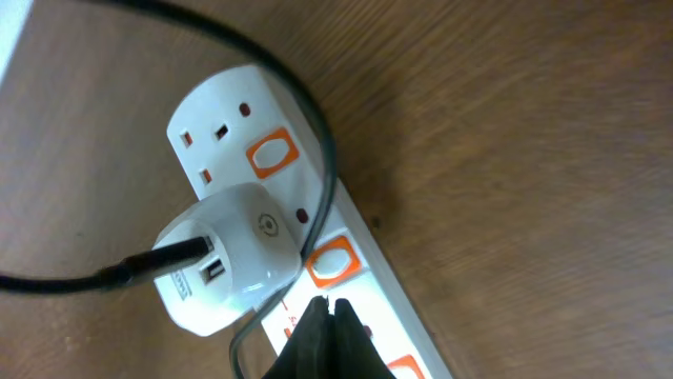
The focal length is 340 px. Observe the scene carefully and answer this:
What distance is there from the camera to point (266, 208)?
13.2 cm

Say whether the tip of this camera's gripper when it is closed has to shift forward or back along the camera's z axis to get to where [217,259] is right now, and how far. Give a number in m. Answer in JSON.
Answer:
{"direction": "forward", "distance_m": 0.032}

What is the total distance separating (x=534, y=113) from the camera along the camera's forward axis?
4.89 inches

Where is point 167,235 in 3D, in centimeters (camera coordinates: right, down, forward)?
(-6.7, 1.9, 13.7)

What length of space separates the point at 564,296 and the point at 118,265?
156 millimetres

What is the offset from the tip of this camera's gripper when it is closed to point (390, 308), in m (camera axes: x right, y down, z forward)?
(0.023, 0.014, 0.043)

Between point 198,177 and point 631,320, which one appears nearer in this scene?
point 631,320

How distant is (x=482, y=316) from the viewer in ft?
0.47

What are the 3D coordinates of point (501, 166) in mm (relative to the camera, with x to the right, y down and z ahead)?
(65, -8, 132)

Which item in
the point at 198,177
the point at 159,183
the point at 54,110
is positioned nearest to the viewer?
the point at 198,177

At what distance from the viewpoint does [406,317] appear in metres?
0.14

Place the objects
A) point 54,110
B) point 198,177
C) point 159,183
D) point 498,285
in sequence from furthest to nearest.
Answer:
point 54,110 → point 159,183 → point 198,177 → point 498,285

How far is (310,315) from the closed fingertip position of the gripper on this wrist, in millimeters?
17

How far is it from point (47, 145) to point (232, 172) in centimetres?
24.9

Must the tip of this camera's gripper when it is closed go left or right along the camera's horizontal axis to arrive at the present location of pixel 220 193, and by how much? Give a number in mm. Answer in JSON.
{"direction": "left", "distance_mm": 43}

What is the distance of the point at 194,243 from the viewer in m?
0.12

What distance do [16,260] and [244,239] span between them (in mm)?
394

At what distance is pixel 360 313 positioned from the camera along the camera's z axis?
0.459 feet

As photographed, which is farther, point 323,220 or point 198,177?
point 198,177

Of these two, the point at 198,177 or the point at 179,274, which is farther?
the point at 198,177

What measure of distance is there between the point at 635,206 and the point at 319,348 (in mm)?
117

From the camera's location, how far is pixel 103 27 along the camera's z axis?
0.788 feet

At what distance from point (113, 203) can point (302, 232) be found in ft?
0.65

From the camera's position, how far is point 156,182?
23.3cm

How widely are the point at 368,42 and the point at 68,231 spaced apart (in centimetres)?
30.8

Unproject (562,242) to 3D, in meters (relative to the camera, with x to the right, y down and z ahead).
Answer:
(0.084, 0.020, 0.125)

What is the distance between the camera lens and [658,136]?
0.11 meters
